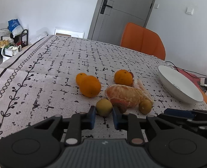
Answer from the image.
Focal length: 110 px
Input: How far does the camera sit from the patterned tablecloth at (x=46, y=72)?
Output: 213 millimetres
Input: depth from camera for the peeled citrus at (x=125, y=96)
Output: 186 millimetres
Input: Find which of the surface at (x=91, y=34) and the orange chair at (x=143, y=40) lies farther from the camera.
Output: the surface at (x=91, y=34)
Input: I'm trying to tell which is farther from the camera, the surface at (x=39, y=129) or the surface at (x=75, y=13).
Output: the surface at (x=75, y=13)
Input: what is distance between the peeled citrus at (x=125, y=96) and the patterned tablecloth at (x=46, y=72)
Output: 167 millimetres
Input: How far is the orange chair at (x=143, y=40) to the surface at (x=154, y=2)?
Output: 1220 millimetres
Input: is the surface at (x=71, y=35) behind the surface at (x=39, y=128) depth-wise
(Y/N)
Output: Y
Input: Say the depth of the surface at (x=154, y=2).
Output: 1331 millimetres
